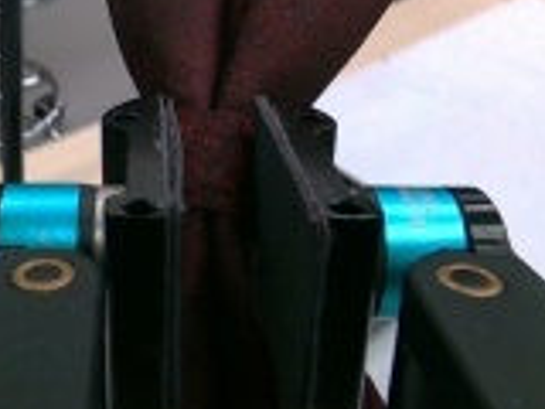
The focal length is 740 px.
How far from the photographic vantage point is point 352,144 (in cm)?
41.6

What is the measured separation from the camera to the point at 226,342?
98mm

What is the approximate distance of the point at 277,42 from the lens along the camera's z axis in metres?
0.11

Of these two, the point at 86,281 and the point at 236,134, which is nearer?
the point at 86,281

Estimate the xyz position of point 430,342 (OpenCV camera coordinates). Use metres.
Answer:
(0.013, 0.012, 0.069)

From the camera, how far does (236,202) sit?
10.2 cm

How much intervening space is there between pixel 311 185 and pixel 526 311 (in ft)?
0.08

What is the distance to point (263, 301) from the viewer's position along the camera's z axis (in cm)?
9.6

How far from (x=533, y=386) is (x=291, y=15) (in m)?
0.07

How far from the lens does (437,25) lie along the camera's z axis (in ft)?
1.88

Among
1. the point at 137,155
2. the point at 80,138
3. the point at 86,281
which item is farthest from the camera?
the point at 80,138

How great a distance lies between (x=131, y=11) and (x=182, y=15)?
11 millimetres

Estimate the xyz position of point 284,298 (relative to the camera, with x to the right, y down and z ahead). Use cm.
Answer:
(0.1, 1.1, 8.9)

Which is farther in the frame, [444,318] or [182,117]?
[182,117]

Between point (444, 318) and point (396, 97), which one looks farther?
point (396, 97)

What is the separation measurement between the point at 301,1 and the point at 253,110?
0.02m

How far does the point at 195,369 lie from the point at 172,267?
2.2cm

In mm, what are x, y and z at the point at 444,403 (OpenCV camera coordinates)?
(14, 17, 68)

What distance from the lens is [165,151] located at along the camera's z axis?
90 mm

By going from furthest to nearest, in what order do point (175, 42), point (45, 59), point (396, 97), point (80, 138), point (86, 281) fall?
point (45, 59), point (396, 97), point (80, 138), point (175, 42), point (86, 281)

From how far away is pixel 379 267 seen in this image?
0.266ft

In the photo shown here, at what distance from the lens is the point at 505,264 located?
0.08m

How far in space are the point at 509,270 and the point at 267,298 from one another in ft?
0.10
